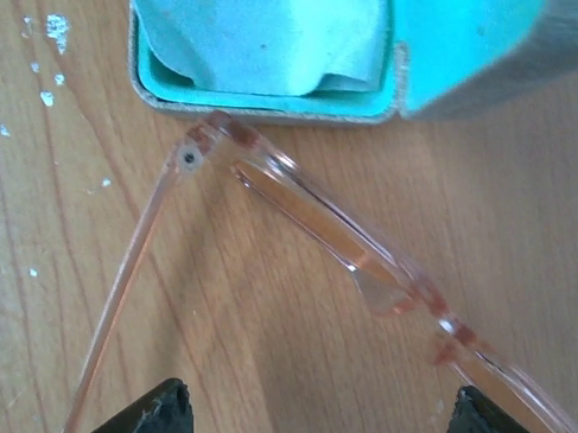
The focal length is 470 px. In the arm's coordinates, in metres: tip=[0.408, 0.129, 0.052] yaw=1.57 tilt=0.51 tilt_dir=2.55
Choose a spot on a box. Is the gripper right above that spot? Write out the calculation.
Box: pixel (484, 30)
Where the gripper would land: (283, 347)
Offset right in the picture: about 0.040 m
Offset up in the picture: about 0.079 m
Picture right, in the arm's axes = (cos(yaw), sin(yaw)) = (cos(1.57), sin(1.57)) = (0.001, 1.000)
Picture up, in the arm's axes = (-sin(yaw), cos(yaw)) = (-1.000, 0.001)
Move = offset right * picture right + offset up * picture up = 0.040 * (0.001, 1.000) + 0.079 * (-1.000, 0.001) = (-0.079, 0.040) m
Target = tip + move = (0.408, 0.129) + (-0.079, 0.040) = (0.329, 0.169) m
Distance to move = sqrt((-0.079)^2 + 0.040^2) = 0.089 m
Lined up (within 0.02 m)? 0.089 >= 0.02, so no
